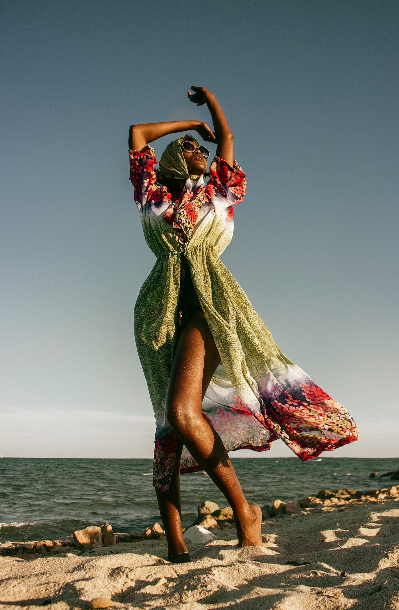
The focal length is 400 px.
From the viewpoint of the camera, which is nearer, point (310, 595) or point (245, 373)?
point (310, 595)

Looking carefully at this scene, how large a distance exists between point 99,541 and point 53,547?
465 millimetres

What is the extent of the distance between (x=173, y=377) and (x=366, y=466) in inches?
1794

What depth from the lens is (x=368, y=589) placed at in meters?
1.32

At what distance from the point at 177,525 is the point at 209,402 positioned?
0.79m

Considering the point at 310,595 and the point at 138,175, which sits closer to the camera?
the point at 310,595

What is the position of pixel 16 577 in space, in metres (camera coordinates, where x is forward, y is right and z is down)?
(1.49, -0.67, 1.00)

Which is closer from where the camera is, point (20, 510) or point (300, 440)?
point (300, 440)

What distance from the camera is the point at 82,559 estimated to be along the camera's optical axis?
5.63 feet

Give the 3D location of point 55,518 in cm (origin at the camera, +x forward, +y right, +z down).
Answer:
(684, -244, 360)

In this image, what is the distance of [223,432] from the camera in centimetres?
257

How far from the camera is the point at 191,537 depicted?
323cm

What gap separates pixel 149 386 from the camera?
244 centimetres

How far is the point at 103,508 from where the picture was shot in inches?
319

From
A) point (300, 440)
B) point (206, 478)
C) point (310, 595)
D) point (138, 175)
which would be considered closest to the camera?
point (310, 595)

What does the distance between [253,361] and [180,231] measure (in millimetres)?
883

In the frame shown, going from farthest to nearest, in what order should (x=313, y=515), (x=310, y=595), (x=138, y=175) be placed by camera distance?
(x=313, y=515) > (x=138, y=175) > (x=310, y=595)

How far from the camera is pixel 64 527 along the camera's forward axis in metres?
5.98

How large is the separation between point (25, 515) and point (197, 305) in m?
6.71

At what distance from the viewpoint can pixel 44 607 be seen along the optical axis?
1.22 m

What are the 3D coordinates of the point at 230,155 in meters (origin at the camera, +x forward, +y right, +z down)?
(2.69, 0.21, -0.99)

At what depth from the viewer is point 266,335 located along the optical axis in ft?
7.91

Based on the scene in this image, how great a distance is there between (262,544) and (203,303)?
135cm
